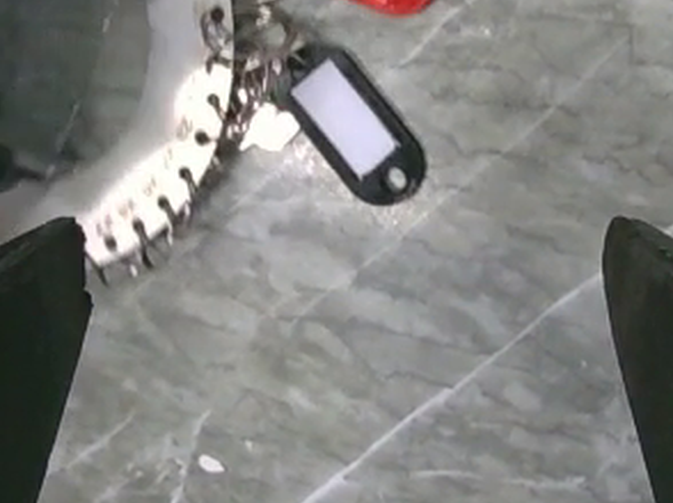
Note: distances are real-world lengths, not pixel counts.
Measure pixel (x=268, y=382) to pixel (x=378, y=174), straight line. Round it.
roughly 0.07 metres

Is pixel (x=365, y=437) less than 0.2 metres out from the lens? Yes or no?
no

How far off is pixel (x=523, y=389) from pixel (x=365, y=437)? Round it.
roughly 0.05 metres

